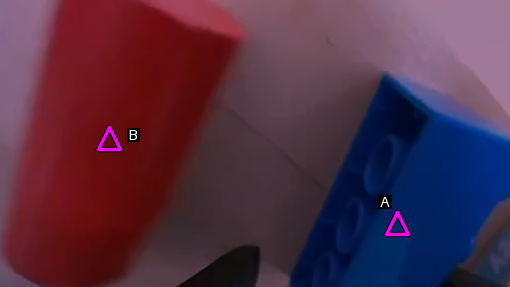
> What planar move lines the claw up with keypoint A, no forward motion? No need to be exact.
Right: 0.01 m, up: 0.03 m
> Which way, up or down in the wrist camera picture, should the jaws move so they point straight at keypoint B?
Up
